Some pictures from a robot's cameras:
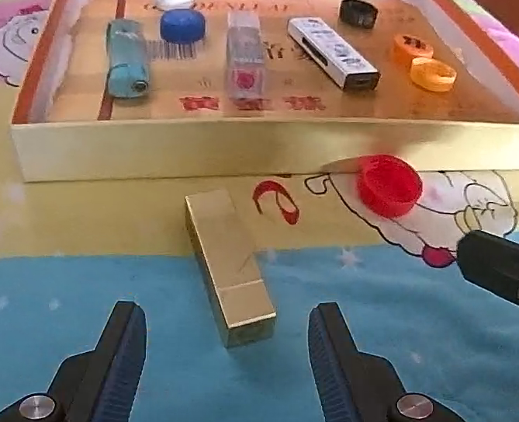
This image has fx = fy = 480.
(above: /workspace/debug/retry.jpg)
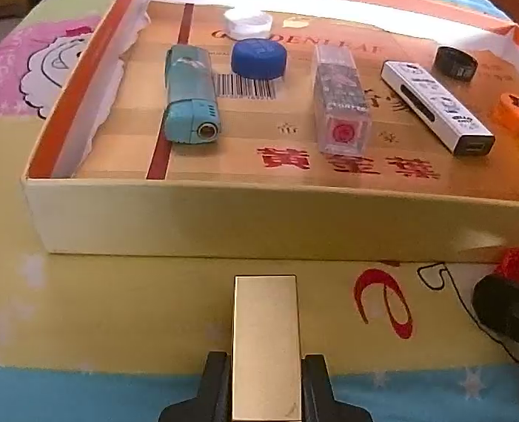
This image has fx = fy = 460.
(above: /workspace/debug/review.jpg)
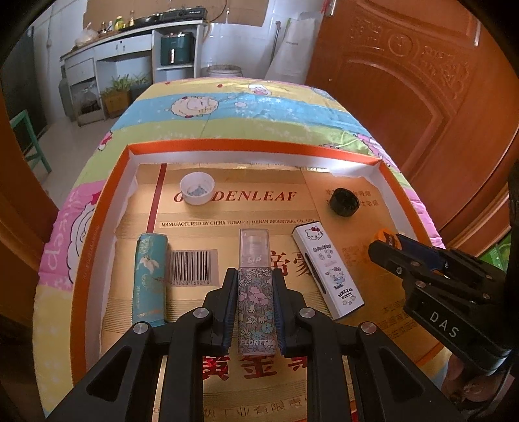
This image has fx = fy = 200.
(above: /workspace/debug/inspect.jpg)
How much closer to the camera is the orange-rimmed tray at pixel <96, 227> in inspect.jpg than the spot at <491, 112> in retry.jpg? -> 159 millimetres
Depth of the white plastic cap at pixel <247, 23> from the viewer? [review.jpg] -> 266 millimetres
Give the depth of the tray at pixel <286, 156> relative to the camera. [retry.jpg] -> 218 millimetres
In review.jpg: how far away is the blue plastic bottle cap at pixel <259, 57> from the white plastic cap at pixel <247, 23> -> 50 millimetres
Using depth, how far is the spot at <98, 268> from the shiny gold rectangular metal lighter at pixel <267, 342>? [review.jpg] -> 64 millimetres
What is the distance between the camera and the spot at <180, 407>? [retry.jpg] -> 149 millimetres
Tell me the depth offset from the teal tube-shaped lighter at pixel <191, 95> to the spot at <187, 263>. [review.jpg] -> -39 millimetres
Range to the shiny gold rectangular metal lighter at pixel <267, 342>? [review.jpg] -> 116 millimetres
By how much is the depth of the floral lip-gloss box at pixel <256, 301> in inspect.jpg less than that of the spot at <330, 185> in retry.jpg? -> 123 millimetres
